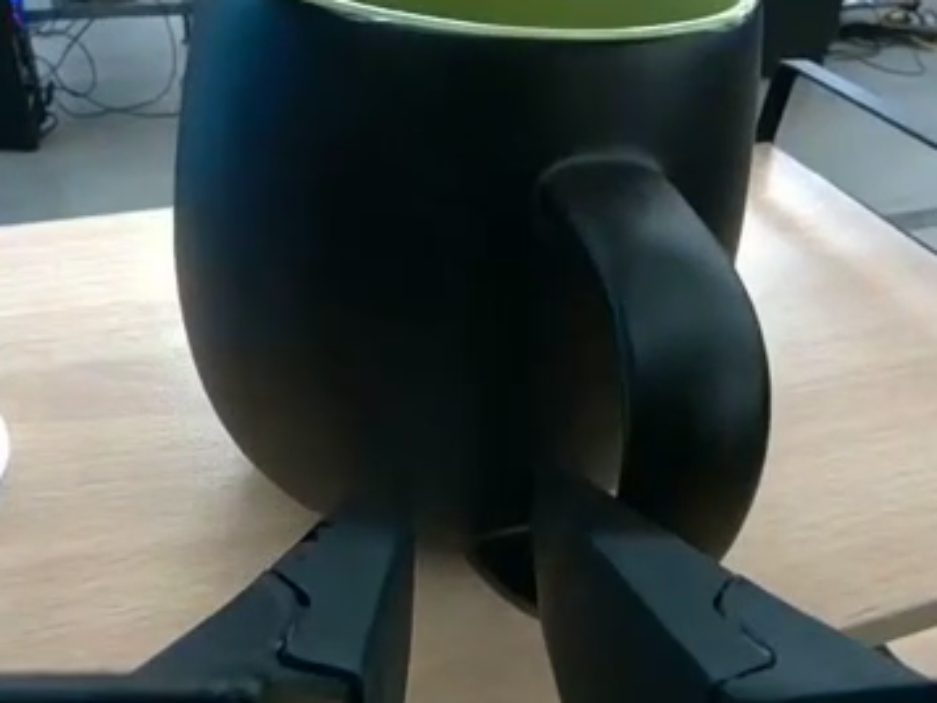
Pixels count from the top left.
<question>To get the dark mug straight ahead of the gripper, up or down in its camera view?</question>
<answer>up</answer>
